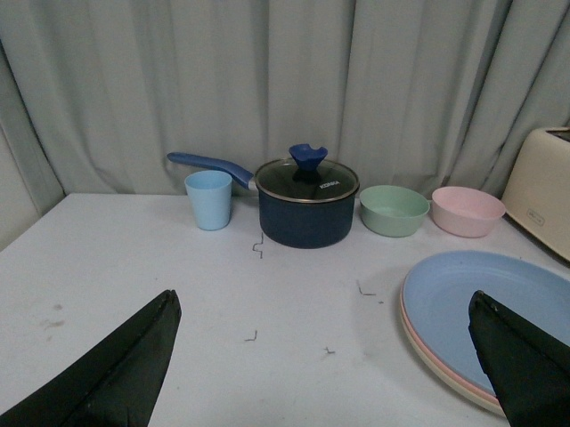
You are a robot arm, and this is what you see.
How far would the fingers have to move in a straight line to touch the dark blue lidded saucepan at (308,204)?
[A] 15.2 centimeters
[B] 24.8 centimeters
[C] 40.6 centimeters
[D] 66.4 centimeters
C

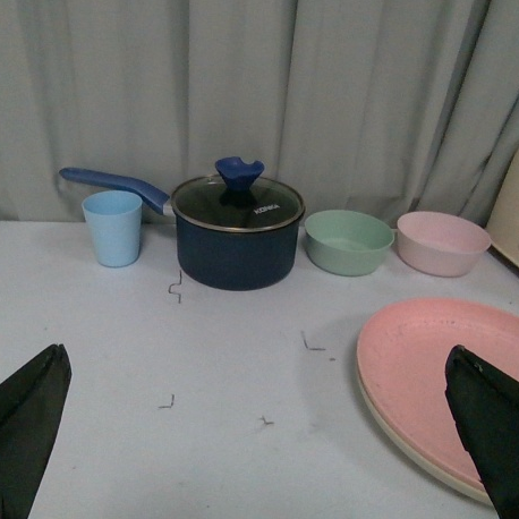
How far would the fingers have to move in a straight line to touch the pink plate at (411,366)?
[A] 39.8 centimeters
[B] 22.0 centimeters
A

